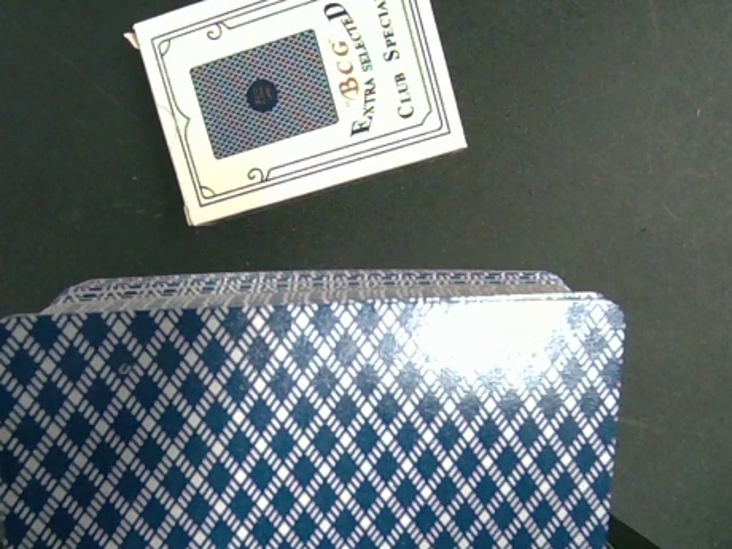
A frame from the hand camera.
Input: How far does point x=425, y=247 lie from the point of view of this shot?
Output: The depth is 0.211 meters.
Input: How far does point x=587, y=45 lie from the point of view of this shot?
Output: The depth is 0.204 meters.
Input: How far does point x=369, y=215 lie from the point of view of this shot?
Output: The depth is 0.211 meters.
Input: How far does point x=468, y=252 lie from the point of view of this shot?
Output: The depth is 0.211 meters.
Input: How far does point x=166, y=179 lie from the point of view of this shot?
Output: The depth is 0.212 meters.
